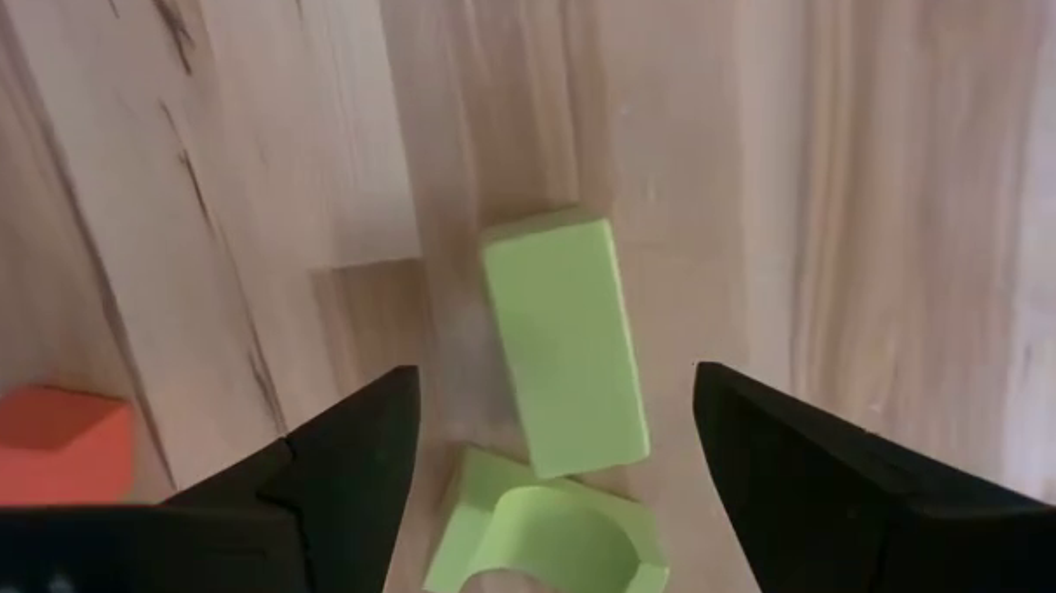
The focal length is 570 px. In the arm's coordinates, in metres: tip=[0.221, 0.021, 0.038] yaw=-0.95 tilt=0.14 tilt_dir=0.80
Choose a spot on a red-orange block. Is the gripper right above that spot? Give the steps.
Red-orange block: at (37, 451)
Going straight down, the gripper lands at: (557, 342)
Error right in the image ≈ -0.127 m
Error up in the image ≈ -0.026 m
Image right, in the arm's axes = (cos(yaw), sin(yaw)) = (cos(-0.95), sin(-0.95)) = (0.582, -0.813)
Image up, in the arm's axes = (-sin(yaw), cos(yaw)) = (0.813, 0.582)
Move = error right × image right + error up × image up = -0.127 × (0.582, -0.813) + (-0.026) × (0.813, 0.582) = (-0.095, 0.088) m
Goal = tip + move = (0.221, 0.021) + (-0.095, 0.088) = (0.126, 0.109) m
Distance to move = √((-0.095)² + 0.088²) = 0.129 m
Lined up (within 0.02 m)? 0.129 ≥ 0.02, so no
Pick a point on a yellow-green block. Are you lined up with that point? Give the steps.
Yellow-green block: at (552, 268)
Going straight down, the gripper lands at: (557, 342)
Error right in the image ≈ -0.001 m
Error up in the image ≈ 0.018 m
Image right, in the arm's axes = (cos(yaw), sin(yaw)) = (cos(-0.95), sin(-0.95)) = (0.582, -0.813)
Image up, in the arm's axes = (-sin(yaw), cos(yaw)) = (0.813, 0.582)
Move = error right × image right + error up × image up = -0.001 × (0.582, -0.813) + 0.018 × (0.813, 0.582) = (0.014, 0.011) m
Goal = tip + move = (0.221, 0.021) + (0.014, 0.011) = (0.235, 0.032) m
Distance to move = √(0.014² + 0.011²) = 0.018 m
Lined up (within 0.02 m)? 0.018 < 0.02, so yes
